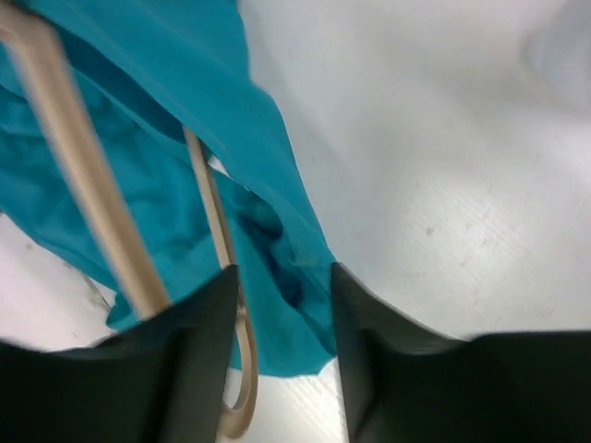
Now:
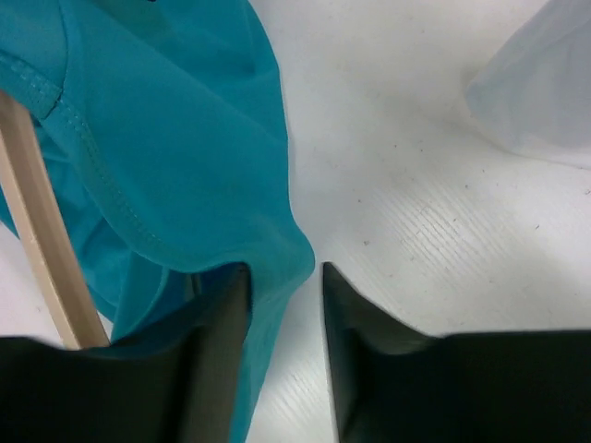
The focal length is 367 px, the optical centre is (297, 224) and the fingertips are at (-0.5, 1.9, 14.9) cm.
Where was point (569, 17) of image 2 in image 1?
out of view
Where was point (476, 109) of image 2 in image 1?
[544, 69]
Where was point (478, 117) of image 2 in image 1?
[547, 78]
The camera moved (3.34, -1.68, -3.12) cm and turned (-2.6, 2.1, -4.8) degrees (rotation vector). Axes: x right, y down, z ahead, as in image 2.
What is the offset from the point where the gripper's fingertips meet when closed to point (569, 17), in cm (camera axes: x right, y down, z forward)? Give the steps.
In image 1: out of view, so can't triangulate
Depth by eye ≈ 16.2 cm
Right of the camera ≈ 12.2 cm
Down from the camera ≈ -9.3 cm
Offset = (right, down, depth) - fingertips = (12.2, -9.3, 16.2) - (-0.5, 1.9, 14.9) = (12.7, -11.2, 1.3) cm
Between the fingers? no
